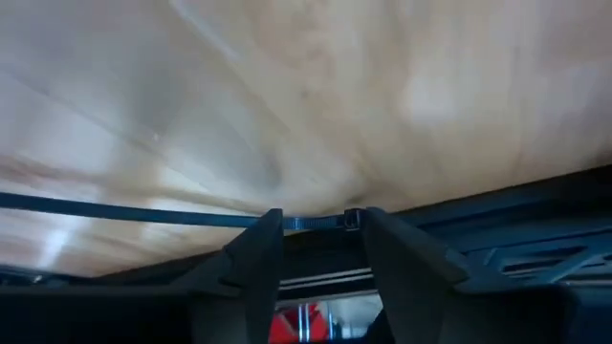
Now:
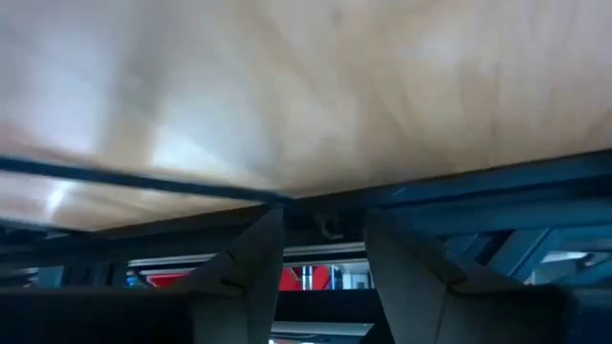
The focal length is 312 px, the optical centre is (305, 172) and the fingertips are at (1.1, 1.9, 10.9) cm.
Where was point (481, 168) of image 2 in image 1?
[445, 200]
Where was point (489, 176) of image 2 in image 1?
[453, 206]
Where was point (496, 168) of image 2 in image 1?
[459, 198]
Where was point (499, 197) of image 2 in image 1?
[464, 223]
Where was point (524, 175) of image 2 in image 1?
[482, 203]
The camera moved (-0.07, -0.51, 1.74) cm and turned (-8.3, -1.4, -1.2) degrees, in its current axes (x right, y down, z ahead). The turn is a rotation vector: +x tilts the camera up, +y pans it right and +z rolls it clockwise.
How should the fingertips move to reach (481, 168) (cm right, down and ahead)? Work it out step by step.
Same point in image 1: (445, 200)
Lens distortion: small
Corrected for the turn = (445, 200) rotated by (8.3, 1.4, 1.2) degrees = (454, 158)
Parallax in x = 454 - 481 = -27 px
Pixels from centre = 454 - 305 = 149 px
Depth = (focal length × move right - pixels from centre × move ahead) / parallax = (312 × (-0.07) - 149 × 1.74) / (-27) = (-21.84 - 259.26) / (-27) = -281.1 / (-27) = 10.4 cm
Right of the camera = (x - centre x) × depth / focal length = (481 - 305) × 10.4 / 312 = 5.9 cm
Down from the camera = (y - centre y) × depth / focal length = (168 - 172) × 10.4 / 312 = -0.1 cm
From the fingertips = (right, down, depth) - fingertips = (5.9, -0.1, 10.4) - (1.1, 1.9, 10.9) = (4.8, -2.0, -0.5) cm
Is that point where the fingertips would close? no
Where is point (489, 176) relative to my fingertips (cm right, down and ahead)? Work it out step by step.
Same point in image 1: (453, 206)
Lens distortion: small
Corrected for the turn = (453, 206) rotated by (8.3, 1.4, 1.2) degrees = (461, 164)
Parallax in x = 461 - 489 = -28 px
Pixels from centre = 461 - 305 = 156 px
Depth = (focal length × move right - pixels from centre × move ahead) / parallax = (312 × (-0.07) - 156 × 1.74) / (-28) = (-21.84 - 271.44) / (-28) = -293.28 / (-28) = 10.5 cm
Right of the camera = (x - centre x) × depth / focal length = (489 - 305) × 10.5 / 312 = 6.2 cm
Down from the camera = (y - centre y) × depth / focal length = (176 - 172) × 10.5 / 312 = 0.1 cm
From the fingertips = (right, down, depth) - fingertips = (6.2, 0.1, 10.5) - (1.1, 1.9, 10.9) = (5.1, -1.8, -0.4) cm
Is that point where the fingertips would close? no
